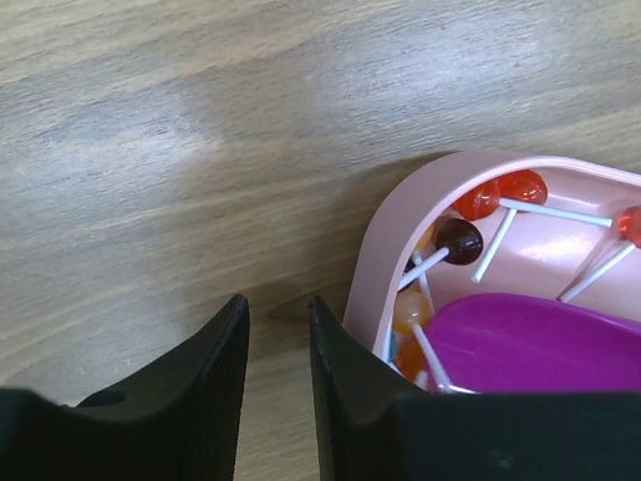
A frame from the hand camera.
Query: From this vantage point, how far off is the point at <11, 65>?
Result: About 5.2 inches
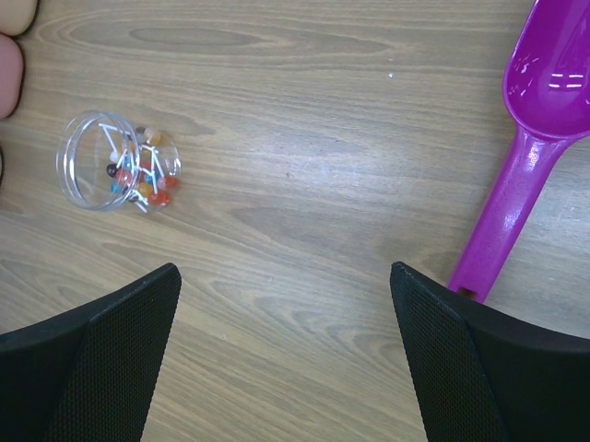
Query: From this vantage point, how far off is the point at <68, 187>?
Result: About 12.5 inches
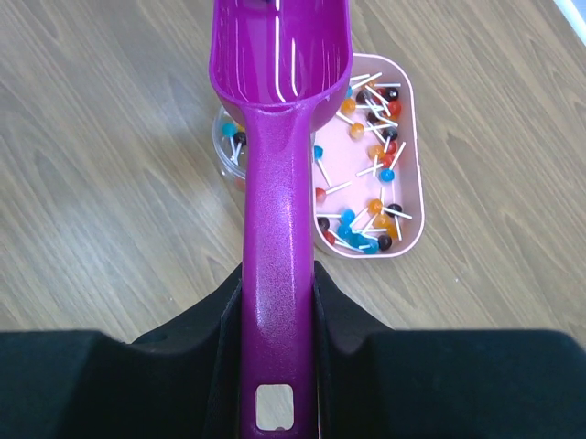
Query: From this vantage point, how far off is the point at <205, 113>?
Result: About 13.5 inches
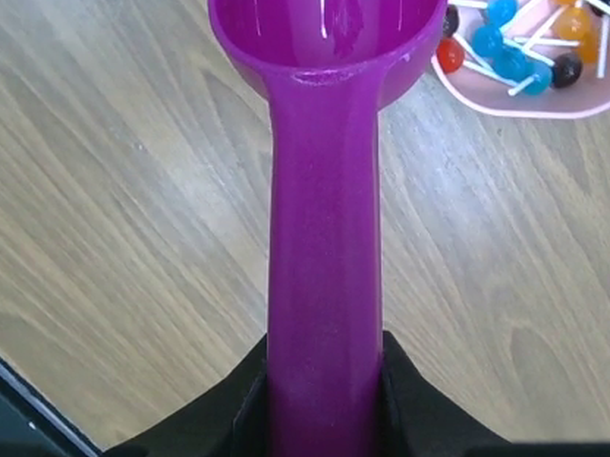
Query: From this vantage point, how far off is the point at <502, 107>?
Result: About 9.8 inches
